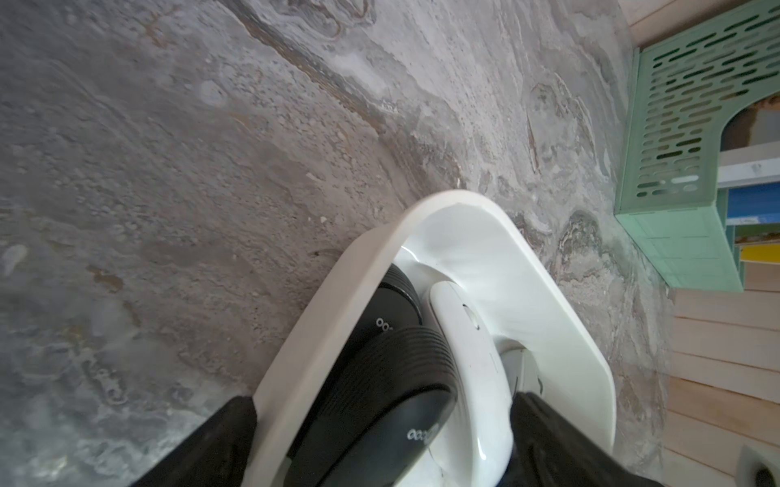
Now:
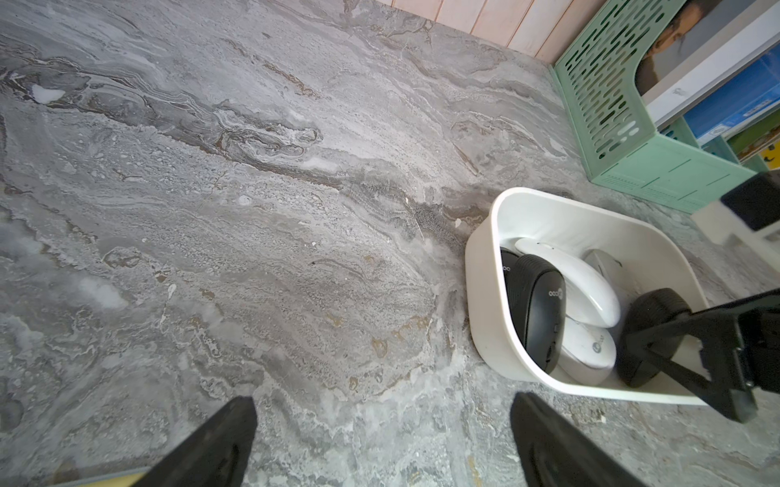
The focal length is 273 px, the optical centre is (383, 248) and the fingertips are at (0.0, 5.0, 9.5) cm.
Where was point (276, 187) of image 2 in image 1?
[280, 88]
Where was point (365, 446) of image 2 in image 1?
out of view
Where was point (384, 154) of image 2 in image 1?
[451, 94]
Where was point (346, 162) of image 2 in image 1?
[399, 87]
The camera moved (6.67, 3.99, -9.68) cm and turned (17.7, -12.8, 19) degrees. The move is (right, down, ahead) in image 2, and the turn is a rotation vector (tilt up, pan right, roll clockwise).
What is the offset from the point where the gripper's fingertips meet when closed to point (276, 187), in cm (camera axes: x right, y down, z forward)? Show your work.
Same point in image 1: (280, 88)
Lens distortion: small
Without the rotation = (280, 88) rotated by (-17.7, 12.8, -19) degrees = (325, 217)
Parallax in x = 325 - 276 = 49 px
Pixels from centre = 325 - 383 = -58 px
Depth = (focal length * move right - pixels from centre * move ahead) / parallax = (273 * 6.67 - (-58) * (-9.68)) / 49 = (1820.91 - 561.44) / 49 = 1259.47 / 49 = 25.7 cm
Right of the camera: about -10.0 cm
Down from the camera: about -5.4 cm
From the fingertips = (right, down, depth) - fingertips = (-10.0, -5.4, 25.7) - (0.0, 5.0, 9.5) = (-10.0, -10.4, 16.2) cm
Would closing now pinch that exact spot? no
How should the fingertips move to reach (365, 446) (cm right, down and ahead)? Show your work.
Same point in image 1: out of view, so can't triangulate
Depth: about 19.3 cm
Right of the camera: about -1.3 cm
Down from the camera: about 13.1 cm
From the fingertips = (right, down, depth) - fingertips = (-1.3, 13.1, 19.3) - (0.0, 5.0, 9.5) = (-1.3, 8.1, 9.8) cm
Would closing now pinch that exact spot? no
